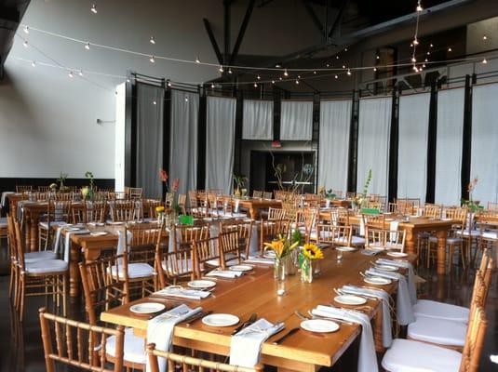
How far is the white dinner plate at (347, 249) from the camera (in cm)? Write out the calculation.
Edges: (335, 249), (356, 249)
Physical span: about 18.7 cm
Apparent span = 356 - 335 = 21 px
Focal length: about 420 px
Depth = focal length * physical span / apparent span = 420 * 18.7 / 21 = 374.0 cm
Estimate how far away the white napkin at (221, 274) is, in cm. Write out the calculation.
Edges: (207, 273), (241, 275)
Physical span: about 22.2 cm
Apparent span = sqrt((241 - 207)^2 + (275 - 273)^2) = 34 px
Depth = focal length * physical span / apparent span = 420 * 22.2 / 34 = 274.2 cm
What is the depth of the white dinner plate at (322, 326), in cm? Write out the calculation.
Edges: (300, 324), (339, 328)
Physical span: about 17.6 cm
Apparent span = sqrt((339 - 300)^2 + (328 - 324)^2) = 39 px
Depth = focal length * physical span / apparent span = 420 * 17.6 / 39 = 189.5 cm
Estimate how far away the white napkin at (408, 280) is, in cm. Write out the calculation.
Edges: (377, 258), (416, 302)
Physical span: about 43.6 cm
Apparent span = sqrt((416 - 377)^2 + (302 - 258)^2) = 59 px
Depth = focal length * physical span / apparent span = 420 * 43.6 / 59 = 310.4 cm
